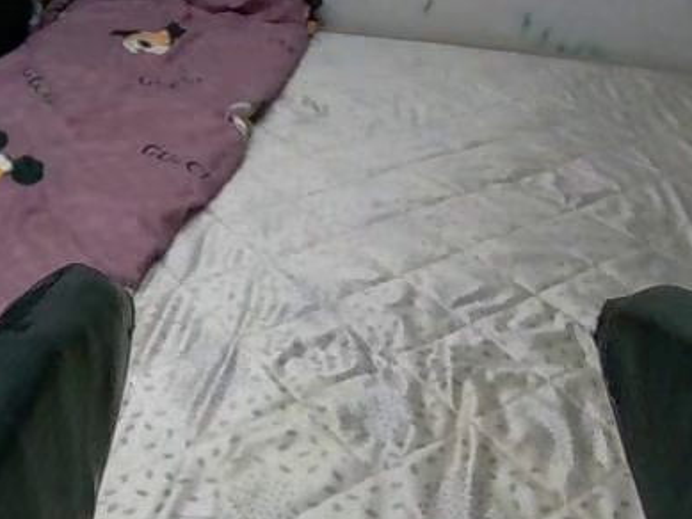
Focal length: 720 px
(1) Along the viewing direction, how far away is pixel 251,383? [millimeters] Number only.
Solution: 585
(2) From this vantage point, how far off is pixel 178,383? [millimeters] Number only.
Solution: 577
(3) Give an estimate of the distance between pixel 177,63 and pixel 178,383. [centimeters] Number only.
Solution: 66.0
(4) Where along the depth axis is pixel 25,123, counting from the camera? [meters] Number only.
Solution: 0.895
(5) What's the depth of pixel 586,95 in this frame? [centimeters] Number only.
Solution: 120.2
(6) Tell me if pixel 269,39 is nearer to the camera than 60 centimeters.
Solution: no
